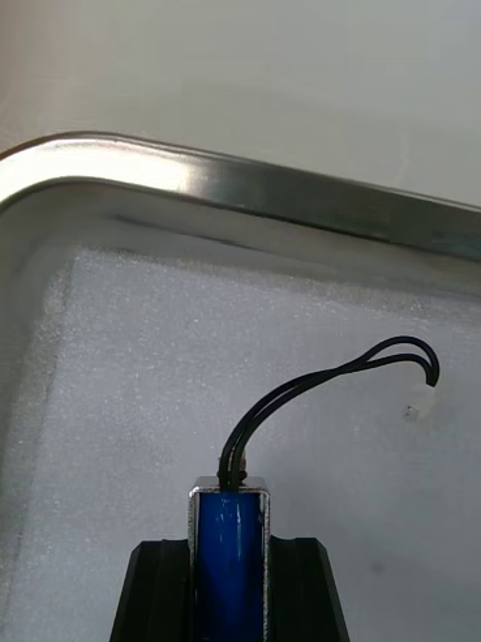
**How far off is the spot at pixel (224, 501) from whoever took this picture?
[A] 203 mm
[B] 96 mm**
[B] 96 mm

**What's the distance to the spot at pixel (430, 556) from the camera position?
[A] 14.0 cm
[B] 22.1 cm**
[A] 14.0 cm

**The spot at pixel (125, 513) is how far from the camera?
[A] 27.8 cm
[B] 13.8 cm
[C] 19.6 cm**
[B] 13.8 cm

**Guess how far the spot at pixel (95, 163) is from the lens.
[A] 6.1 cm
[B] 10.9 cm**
[B] 10.9 cm

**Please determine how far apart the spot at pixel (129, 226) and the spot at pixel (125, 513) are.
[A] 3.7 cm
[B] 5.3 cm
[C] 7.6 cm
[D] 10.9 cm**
[C] 7.6 cm

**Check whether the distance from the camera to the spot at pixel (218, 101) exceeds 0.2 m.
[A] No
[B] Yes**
[A] No

